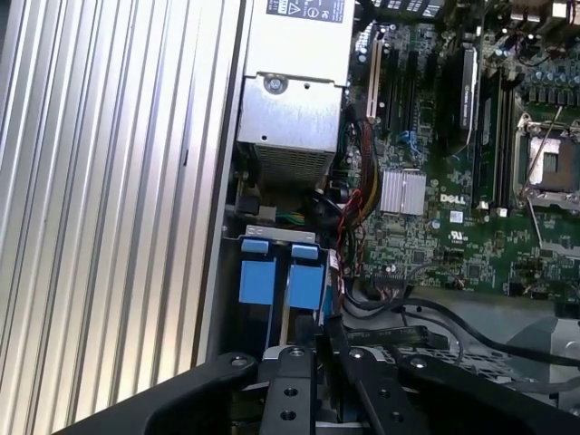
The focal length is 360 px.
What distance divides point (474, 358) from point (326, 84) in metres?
0.293

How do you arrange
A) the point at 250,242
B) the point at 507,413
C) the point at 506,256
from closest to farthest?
the point at 507,413, the point at 250,242, the point at 506,256

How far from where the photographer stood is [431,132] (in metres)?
0.379

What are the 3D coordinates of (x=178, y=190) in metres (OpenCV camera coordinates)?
(-0.118, -0.034, 0.385)

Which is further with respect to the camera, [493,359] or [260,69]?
[493,359]

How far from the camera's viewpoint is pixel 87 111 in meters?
0.387

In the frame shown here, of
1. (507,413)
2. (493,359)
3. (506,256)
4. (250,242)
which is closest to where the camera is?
(507,413)

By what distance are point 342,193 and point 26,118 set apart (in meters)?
0.349

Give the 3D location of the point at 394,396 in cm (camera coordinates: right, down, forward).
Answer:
(2.4, 4.0, 8.3)

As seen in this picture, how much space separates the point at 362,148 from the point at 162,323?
0.263 meters

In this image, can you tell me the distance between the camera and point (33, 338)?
36.0 centimetres

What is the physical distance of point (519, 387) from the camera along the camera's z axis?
0.244 meters

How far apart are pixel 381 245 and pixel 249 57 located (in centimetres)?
22.5

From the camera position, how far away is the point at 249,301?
8.79 inches

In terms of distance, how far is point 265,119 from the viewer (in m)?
0.225

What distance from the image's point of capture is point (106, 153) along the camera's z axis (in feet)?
1.256

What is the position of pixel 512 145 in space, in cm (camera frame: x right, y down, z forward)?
(23.6, -8.1, 37.6)

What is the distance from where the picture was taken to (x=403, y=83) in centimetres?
38.2

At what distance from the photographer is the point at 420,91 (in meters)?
0.383

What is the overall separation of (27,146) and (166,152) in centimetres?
14.9

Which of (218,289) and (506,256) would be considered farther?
(506,256)

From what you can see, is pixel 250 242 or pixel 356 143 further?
pixel 356 143

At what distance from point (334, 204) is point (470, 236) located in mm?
162
